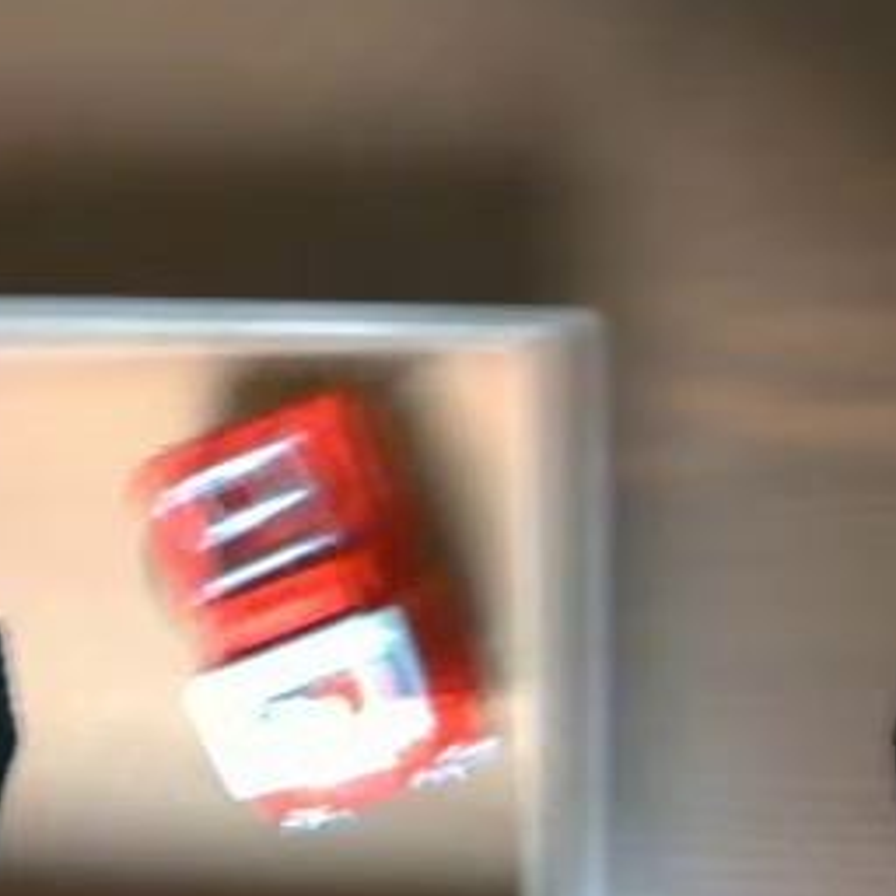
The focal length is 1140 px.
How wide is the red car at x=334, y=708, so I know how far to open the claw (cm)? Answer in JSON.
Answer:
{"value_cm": 5.4}
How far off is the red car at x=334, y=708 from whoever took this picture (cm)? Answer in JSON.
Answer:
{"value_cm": 23.0}
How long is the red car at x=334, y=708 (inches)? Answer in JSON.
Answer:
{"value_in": 3.3}
